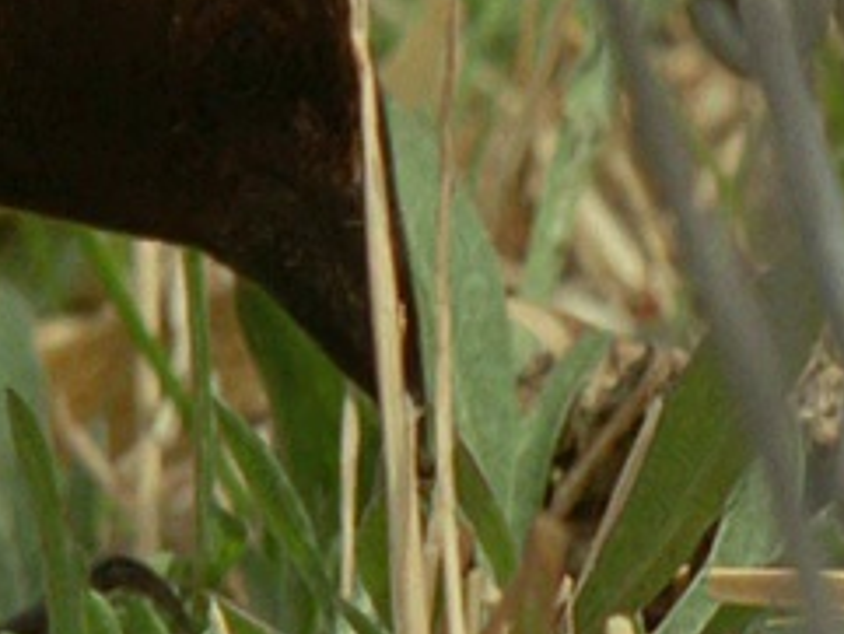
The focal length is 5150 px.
How wide is the green leaf @ (467, 309), so I know how far to open the claw? [centimetres]
0.5

